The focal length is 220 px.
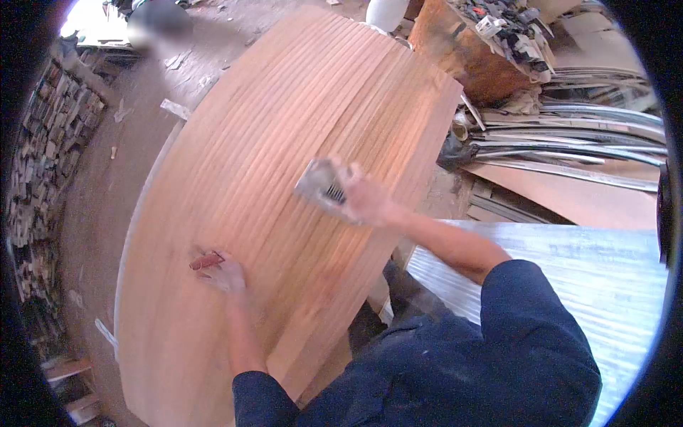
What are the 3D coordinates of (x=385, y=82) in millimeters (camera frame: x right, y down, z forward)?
(140, -426, 603)

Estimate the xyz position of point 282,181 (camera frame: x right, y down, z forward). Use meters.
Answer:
(-0.153, -0.087, 0.549)

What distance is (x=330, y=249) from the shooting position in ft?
1.83

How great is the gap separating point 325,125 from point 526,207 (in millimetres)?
1415

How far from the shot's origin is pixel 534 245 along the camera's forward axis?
575mm

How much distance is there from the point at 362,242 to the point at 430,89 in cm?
58.7

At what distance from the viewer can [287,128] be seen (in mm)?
556

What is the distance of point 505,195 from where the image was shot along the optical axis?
1228 mm

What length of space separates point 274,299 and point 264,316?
0.06 m

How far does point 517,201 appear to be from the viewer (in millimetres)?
1143

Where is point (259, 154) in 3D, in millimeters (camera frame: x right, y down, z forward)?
(-219, -161, 542)

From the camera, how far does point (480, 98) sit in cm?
115.3

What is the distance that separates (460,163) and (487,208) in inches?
14.86

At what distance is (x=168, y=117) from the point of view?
3.653 ft

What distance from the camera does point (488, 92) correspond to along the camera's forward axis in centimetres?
109.4

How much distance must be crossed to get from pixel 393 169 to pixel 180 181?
2.000ft

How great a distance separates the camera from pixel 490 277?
261 mm

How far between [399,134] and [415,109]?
0.398 ft
